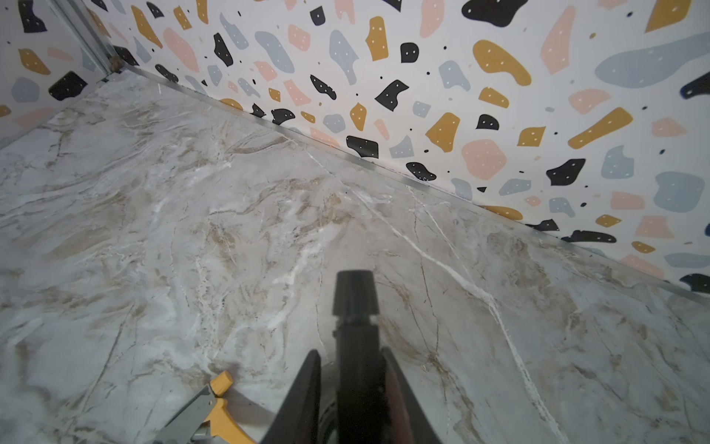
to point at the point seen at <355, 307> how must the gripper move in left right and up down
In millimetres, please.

1 millimetre to the right and 30 millimetres up

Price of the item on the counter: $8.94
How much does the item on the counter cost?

The item on the counter costs $8.94.

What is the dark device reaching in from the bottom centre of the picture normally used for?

It is normally used for gripping and picking up objects.

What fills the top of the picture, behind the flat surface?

A terrazzo-patterned wall or panel

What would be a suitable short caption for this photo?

A dark gripper reaches over a marble-look surface beside a colourful speckled backdrop.

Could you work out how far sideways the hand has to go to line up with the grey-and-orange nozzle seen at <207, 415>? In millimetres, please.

124 millimetres to the left

